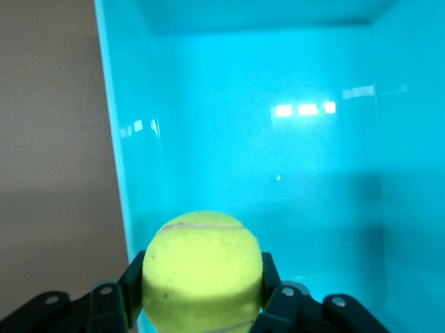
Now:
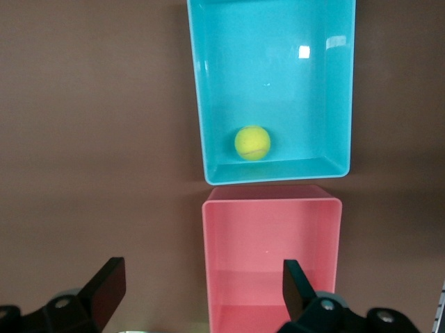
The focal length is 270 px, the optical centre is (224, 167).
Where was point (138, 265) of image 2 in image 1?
out of view
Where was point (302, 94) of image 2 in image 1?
[334, 188]
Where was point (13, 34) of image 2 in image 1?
out of view
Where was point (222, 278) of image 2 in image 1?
out of view
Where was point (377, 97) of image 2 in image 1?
out of view
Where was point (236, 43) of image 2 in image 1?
[211, 103]
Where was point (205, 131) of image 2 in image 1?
hidden
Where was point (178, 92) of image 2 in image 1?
[101, 197]
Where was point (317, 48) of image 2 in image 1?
[354, 110]
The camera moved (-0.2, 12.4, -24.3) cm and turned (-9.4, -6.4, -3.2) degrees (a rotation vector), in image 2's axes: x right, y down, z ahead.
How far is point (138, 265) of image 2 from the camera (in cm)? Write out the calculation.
Match in image 1: out of view, so can't triangulate
Estimated depth ≈ 62.2 cm
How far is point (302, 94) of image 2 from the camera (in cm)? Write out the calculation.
Match in image 1: (334, 188)
Lens distortion: small
With the camera's turn undone = (334, 188) rotated by (9.4, 6.4, 3.2) degrees = (371, 151)
Disparity in x = 371 - 302 = 69 px
Pixels from centre = 371 - 224 = 147 px
Depth = (focal length * move right - pixels from centre * move ahead) / disparity = (270 * (-0.2) - 147 * (-24.3)) / 69 = (-54 - (-3572.1)) / 69 = 3518.1 / 69 = 51.0 cm
